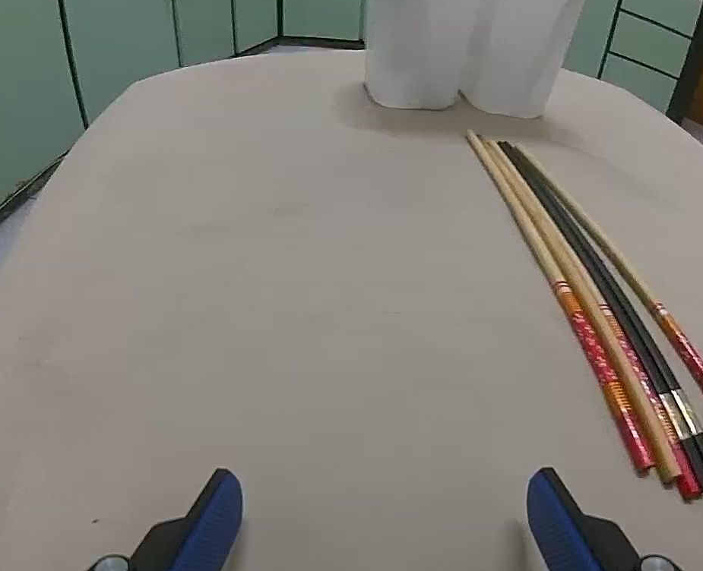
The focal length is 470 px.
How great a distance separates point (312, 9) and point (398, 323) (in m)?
2.523

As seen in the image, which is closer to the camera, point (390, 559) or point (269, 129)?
point (390, 559)

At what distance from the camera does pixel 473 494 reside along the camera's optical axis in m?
0.119

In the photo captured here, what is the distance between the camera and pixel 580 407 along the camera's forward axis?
0.461ft

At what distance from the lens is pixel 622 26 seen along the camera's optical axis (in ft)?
5.326

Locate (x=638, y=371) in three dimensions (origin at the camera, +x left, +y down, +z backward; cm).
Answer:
(-10.7, 2.9, -14.8)

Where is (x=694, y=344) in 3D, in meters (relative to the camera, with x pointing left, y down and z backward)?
(-0.149, 0.020, -0.163)

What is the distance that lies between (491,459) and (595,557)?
61 millimetres

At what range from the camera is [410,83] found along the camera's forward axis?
30.2 centimetres

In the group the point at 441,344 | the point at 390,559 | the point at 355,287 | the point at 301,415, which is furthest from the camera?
the point at 355,287

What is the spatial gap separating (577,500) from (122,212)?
0.781 ft

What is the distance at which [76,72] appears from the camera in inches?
48.29

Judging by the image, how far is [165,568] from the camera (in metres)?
0.069

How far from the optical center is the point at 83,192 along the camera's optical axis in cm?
24.2

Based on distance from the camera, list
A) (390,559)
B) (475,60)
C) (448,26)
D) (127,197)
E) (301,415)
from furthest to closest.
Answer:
(475,60), (448,26), (127,197), (301,415), (390,559)

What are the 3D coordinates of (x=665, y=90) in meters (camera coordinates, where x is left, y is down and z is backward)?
(-1.434, -0.997, -1.711)

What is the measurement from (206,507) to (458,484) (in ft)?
0.233

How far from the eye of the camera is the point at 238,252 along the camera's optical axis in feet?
0.641

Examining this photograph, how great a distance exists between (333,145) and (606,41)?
2.137m

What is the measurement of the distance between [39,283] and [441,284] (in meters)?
0.182

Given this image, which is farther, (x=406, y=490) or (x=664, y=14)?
(x=664, y=14)

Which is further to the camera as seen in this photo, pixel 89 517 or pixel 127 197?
pixel 127 197

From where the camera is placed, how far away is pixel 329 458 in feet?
0.420
